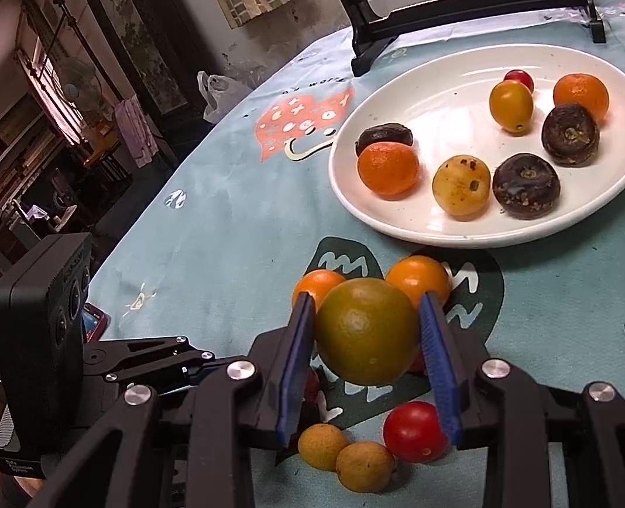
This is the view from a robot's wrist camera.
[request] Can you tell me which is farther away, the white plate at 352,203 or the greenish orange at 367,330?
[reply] The white plate, it's more distant.
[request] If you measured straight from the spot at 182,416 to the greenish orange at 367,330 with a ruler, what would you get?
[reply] approx 6.3cm
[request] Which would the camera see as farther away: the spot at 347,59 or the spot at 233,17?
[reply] The spot at 233,17, it's more distant.
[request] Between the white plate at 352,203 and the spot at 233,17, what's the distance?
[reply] About 126.0cm apart.
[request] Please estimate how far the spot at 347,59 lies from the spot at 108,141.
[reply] ~263.2cm
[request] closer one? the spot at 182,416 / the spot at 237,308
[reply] Pretty sure it's the spot at 182,416.
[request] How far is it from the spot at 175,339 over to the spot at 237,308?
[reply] My estimate is 7.0cm.
